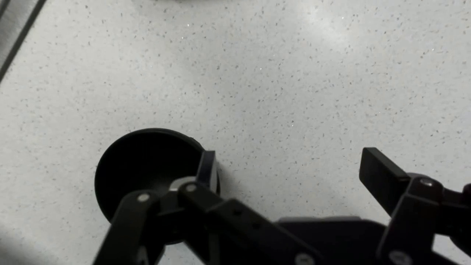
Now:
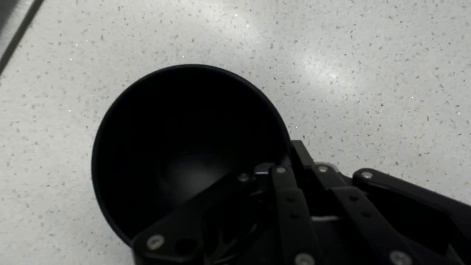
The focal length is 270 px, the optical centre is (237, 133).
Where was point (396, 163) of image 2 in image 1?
[295, 162]
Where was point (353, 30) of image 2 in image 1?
[280, 62]
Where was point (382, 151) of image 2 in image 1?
[287, 153]
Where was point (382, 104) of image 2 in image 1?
[292, 120]
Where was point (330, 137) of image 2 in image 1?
[252, 138]
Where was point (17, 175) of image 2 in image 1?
[28, 138]
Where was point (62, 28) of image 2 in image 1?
[58, 31]
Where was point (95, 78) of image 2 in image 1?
[83, 74]
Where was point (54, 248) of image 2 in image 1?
[56, 188]
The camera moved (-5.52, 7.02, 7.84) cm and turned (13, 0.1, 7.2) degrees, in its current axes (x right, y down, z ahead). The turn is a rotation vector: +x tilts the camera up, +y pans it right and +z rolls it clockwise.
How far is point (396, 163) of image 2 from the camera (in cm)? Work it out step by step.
In image 1: (295, 162)
Lens distortion: small
With the camera's turn undone = (295, 162) rotated by (-13, -0.1, -7.2) degrees = (305, 218)
Shift in x = 305 - 396 = -91 px
Pixels from centre = 305 - 237 = 68 px
Depth = (focal length * move right - pixels from centre * move ahead) / shift = (270 * (-5.52) - 68 * 7.84) / (-91) = (-1490.4 - 533.12) / (-91) = -2023.52 / (-91) = 22.2 cm
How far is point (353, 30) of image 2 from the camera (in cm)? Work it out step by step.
In image 1: (280, 62)
Lens distortion: small
With the camera's turn undone = (280, 62) rotated by (-13, -0.1, -7.2) degrees = (273, 120)
Shift in y = 120 - 30 = 90 px
Pixels from centre = 120 - 133 = -13 px
Depth = (focal length * move down - pixels from centre * move ahead) / shift = (270 * 7.02 - (-13) * 7.84) / 90 = (1895.4 - (-101.92)) / 90 = 1997.32 / 90 = 22.2 cm
